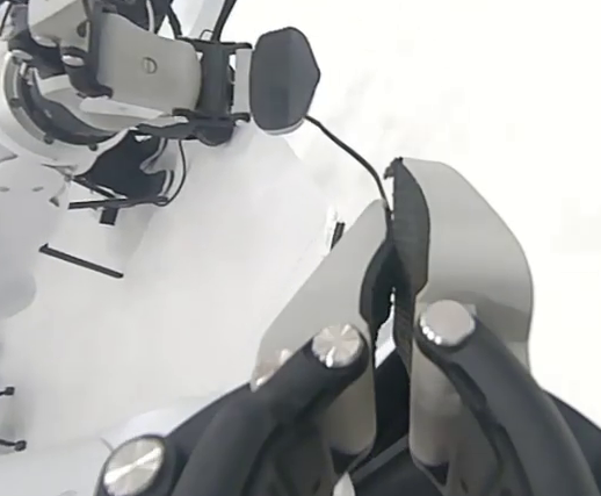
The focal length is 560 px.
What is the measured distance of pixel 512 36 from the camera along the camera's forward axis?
31.8cm

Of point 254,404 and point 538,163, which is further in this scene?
point 538,163

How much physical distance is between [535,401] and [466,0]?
14.12 inches

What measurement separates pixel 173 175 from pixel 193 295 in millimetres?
569

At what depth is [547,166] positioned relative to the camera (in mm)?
288

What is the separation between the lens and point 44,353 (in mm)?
3648

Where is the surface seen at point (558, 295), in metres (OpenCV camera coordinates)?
(0.147, 0.026, 0.274)

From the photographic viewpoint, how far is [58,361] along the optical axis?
3.403 meters

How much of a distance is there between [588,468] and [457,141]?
0.308 meters

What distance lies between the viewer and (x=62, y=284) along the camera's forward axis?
3.547 metres

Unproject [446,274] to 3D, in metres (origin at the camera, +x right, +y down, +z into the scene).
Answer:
(0.027, 0.004, 0.091)

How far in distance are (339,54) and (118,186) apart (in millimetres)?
2181

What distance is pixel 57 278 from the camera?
3.630 metres

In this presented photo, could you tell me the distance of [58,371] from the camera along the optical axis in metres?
3.379

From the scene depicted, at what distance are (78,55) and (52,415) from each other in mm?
3461

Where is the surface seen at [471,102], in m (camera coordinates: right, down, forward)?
(0.122, -0.100, 0.339)

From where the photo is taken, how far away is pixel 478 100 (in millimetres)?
334

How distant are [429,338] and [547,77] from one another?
279mm

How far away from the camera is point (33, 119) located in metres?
0.333
